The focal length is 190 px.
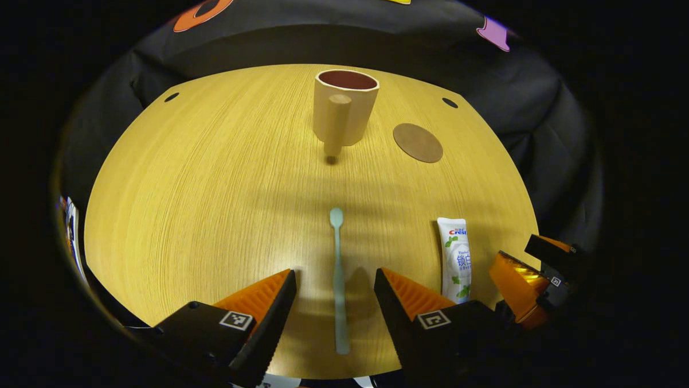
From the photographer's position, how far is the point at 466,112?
404 millimetres

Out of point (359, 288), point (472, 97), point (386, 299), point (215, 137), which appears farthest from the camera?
point (472, 97)

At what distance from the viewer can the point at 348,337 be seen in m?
0.125

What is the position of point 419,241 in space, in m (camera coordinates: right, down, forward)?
(0.085, 0.060, 0.188)

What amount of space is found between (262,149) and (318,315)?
0.748ft

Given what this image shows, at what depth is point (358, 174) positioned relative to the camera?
22.0 centimetres

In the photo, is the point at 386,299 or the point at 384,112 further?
the point at 384,112

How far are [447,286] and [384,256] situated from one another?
8.4 centimetres

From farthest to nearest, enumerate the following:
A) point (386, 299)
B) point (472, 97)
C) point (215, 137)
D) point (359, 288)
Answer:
point (472, 97)
point (215, 137)
point (359, 288)
point (386, 299)

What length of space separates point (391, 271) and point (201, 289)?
18.8cm

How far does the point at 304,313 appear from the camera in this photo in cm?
13.4

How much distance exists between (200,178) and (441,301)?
0.282m

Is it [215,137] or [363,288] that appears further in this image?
[215,137]

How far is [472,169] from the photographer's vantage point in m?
0.273

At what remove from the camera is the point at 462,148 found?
294 millimetres

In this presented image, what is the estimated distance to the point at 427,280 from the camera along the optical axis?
0.166m

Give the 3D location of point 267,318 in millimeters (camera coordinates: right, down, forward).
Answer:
(-41, 75, 71)

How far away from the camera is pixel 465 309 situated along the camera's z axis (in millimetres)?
64

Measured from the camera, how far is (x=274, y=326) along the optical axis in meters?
0.073

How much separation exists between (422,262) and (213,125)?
0.376m

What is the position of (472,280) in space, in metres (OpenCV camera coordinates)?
(0.167, 0.123, 0.168)

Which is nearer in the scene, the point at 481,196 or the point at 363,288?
the point at 363,288

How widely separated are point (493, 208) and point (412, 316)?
27.7 centimetres
